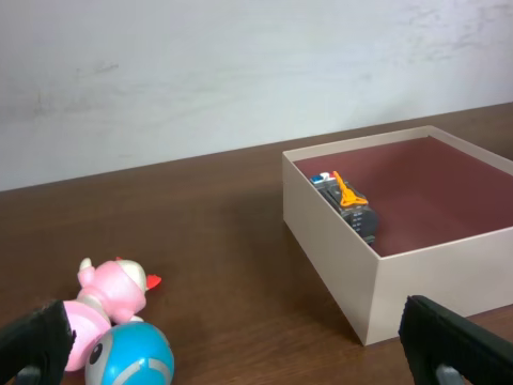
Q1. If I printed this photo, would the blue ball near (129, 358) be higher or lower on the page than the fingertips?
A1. In the photo, the blue ball near (129, 358) appears lower than the fingertips.

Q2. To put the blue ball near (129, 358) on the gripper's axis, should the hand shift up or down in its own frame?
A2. Move down.

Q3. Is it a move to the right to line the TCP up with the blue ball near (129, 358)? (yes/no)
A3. no

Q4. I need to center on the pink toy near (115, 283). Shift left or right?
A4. Looks like left.

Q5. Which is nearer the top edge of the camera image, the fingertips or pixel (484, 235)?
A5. Pixel (484, 235) is closer to the top edge than the fingertips.

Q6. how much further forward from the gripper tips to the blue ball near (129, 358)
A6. 3.2 inches more.

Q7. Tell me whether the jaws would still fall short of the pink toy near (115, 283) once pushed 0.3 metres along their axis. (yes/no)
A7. no

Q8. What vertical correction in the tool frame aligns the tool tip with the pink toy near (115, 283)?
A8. It's 5.2 inches down.

